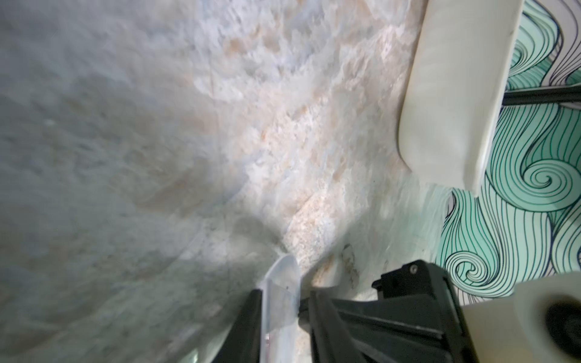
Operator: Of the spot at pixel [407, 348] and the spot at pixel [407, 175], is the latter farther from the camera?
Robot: Yes.
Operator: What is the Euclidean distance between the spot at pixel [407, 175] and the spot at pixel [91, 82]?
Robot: About 275 mm.
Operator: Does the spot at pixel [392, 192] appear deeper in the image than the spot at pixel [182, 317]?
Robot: Yes.
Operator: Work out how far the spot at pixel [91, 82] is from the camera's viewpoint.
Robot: About 48 mm.
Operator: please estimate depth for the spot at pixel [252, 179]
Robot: About 85 mm.
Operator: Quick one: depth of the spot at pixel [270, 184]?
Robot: About 93 mm.
